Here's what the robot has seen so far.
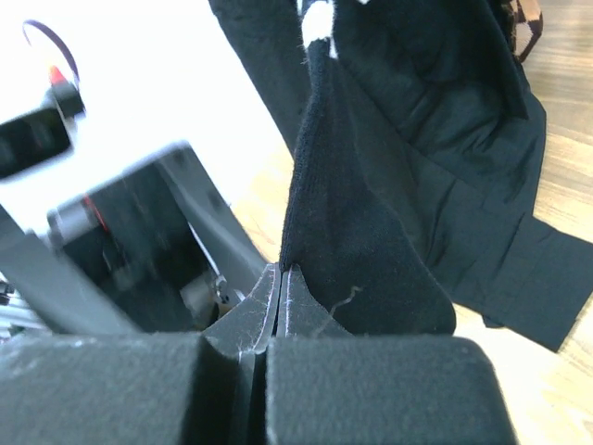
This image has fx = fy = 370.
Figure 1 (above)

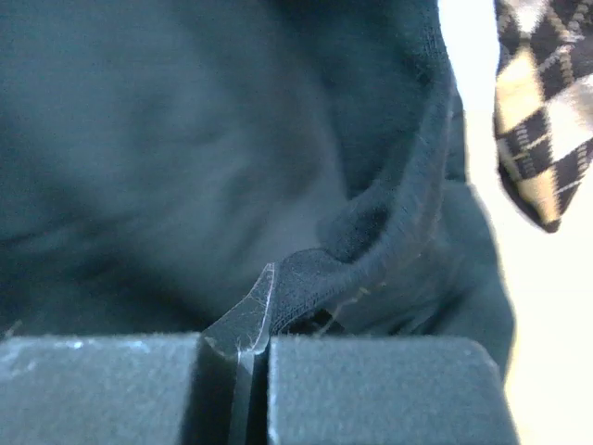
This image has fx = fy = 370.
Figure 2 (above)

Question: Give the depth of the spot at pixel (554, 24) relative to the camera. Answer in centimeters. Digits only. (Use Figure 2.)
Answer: 21.3

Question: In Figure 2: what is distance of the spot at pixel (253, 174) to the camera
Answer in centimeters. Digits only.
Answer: 19.8

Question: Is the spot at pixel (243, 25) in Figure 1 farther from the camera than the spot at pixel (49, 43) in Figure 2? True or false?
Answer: True.

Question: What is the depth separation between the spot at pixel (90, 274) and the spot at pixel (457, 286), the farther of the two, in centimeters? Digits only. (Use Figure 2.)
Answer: 10.0

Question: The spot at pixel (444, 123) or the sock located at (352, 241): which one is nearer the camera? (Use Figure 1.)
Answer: sock located at (352, 241)

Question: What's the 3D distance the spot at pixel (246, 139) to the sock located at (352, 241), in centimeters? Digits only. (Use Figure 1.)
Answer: 69.1

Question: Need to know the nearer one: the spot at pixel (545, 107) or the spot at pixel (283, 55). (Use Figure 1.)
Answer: spot at pixel (283, 55)

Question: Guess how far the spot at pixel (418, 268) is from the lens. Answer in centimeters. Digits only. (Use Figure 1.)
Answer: 17.0

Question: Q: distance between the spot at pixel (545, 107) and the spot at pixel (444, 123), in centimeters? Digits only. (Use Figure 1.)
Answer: 13.5

